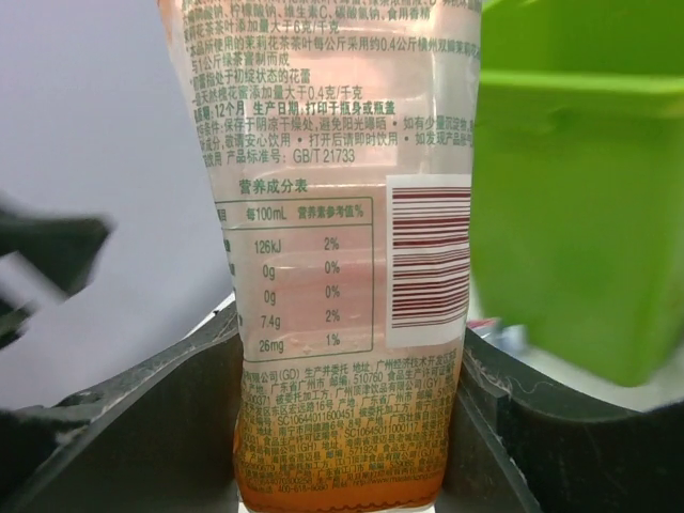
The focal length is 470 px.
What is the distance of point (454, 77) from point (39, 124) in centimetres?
71.6

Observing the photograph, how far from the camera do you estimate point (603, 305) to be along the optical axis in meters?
0.465

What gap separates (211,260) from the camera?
0.895 m

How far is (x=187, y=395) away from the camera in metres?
0.080

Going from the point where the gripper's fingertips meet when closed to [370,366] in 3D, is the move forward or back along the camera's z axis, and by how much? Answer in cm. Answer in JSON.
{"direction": "back", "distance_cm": 6.6}

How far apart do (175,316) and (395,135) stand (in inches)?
33.69

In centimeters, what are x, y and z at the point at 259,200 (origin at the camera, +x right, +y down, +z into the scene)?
(-1.4, -0.9, 7.6)

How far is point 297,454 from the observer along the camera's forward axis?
0.084m

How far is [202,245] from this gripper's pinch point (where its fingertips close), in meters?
0.771

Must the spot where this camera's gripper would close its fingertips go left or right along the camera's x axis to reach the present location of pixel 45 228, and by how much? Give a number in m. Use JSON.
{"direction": "left", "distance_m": 0.184}

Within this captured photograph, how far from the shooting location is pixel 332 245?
0.079 meters

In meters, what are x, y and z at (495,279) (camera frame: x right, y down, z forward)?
(0.191, 0.028, 0.573)

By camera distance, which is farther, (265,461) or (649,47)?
(649,47)

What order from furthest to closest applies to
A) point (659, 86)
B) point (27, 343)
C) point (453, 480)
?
point (27, 343) → point (659, 86) → point (453, 480)

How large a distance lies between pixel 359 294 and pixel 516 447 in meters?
0.034

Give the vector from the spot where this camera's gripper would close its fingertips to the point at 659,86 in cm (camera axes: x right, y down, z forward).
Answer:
(20.1, -12.5, 13.6)

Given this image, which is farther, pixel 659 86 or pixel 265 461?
pixel 659 86

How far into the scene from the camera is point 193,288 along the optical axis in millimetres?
878

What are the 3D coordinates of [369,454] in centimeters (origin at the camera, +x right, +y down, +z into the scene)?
(0.5, 3.7, 8.6)

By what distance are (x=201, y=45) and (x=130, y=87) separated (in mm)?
737

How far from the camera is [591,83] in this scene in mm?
314

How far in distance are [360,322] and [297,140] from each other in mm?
33

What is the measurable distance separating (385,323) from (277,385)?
0.072 feet

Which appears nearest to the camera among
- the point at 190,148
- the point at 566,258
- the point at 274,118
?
the point at 274,118

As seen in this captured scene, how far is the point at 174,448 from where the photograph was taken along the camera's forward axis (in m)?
0.073

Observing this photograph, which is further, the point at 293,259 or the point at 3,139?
the point at 3,139

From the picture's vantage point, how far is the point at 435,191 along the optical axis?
8.1 centimetres
